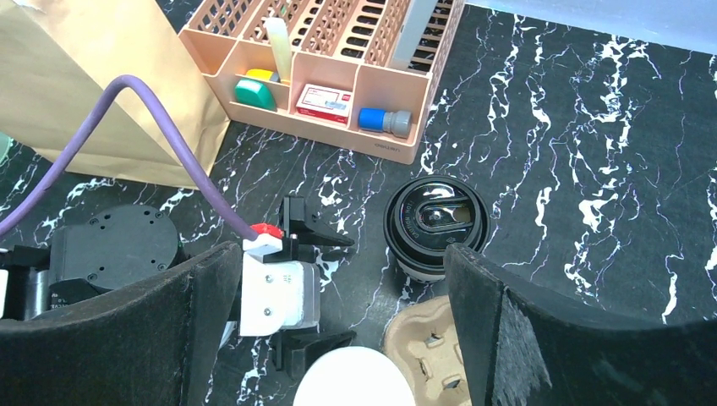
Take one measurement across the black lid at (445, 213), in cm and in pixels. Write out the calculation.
Actual size ≈ 8.4 cm
Opposite edges: (390, 249), (477, 194)
Size in the image = √((477 − 390)² + (249 − 194)²) = 103 px
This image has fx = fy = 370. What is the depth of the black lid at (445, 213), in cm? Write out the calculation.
Depth = focal length × actual size / size in the image = 370 × 8.4 / 103 = 30.2 cm
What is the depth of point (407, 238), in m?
0.295
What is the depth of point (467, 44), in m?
0.535
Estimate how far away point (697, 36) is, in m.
0.486
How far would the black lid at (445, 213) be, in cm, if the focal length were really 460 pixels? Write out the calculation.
Depth = focal length × actual size / size in the image = 460 × 8.4 / 103 = 37.5 cm
